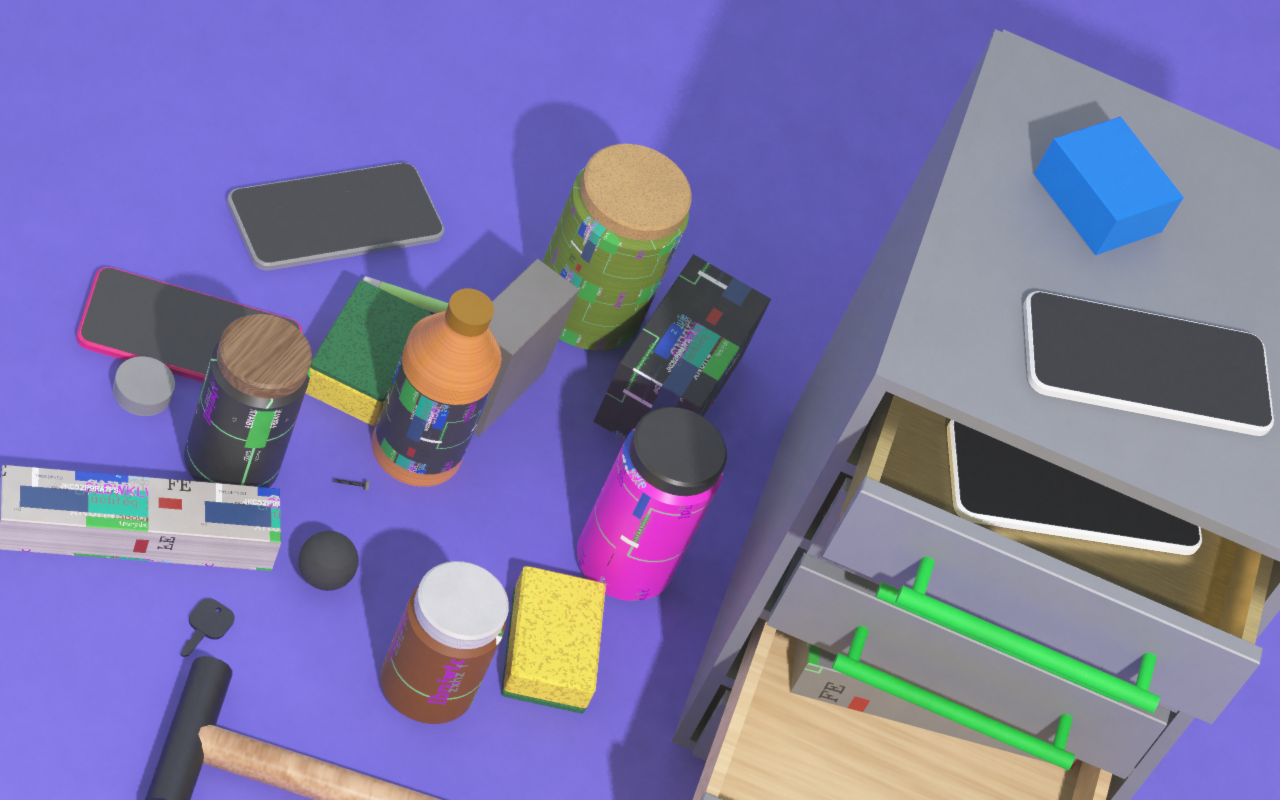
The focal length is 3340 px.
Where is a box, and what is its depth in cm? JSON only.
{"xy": [139, 518], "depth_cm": 217.3}
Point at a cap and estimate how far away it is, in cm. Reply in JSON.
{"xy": [143, 386], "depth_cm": 226.3}
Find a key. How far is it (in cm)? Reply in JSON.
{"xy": [208, 623], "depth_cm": 218.0}
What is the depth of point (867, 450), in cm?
194.8
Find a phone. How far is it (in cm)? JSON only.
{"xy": [334, 216], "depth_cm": 240.5}
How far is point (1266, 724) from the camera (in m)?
2.376
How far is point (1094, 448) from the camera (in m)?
1.919
